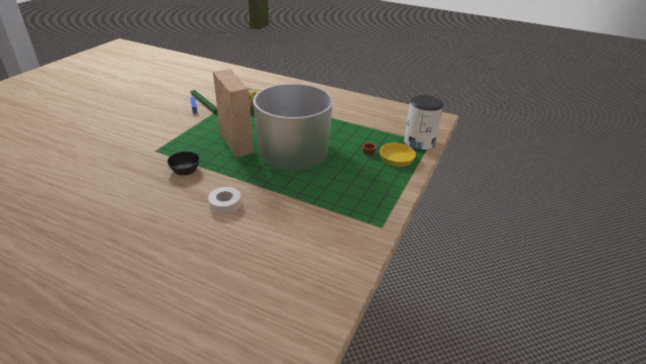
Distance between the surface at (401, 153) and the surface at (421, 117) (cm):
9.2
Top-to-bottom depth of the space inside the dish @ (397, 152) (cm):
1.5
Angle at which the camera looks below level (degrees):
36
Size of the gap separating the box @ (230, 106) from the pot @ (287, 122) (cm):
0.8
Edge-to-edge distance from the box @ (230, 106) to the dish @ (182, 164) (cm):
7.9
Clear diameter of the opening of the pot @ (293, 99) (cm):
16.1
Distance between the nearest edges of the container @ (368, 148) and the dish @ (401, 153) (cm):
1.1
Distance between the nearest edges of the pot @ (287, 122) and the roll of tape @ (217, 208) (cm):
12.3
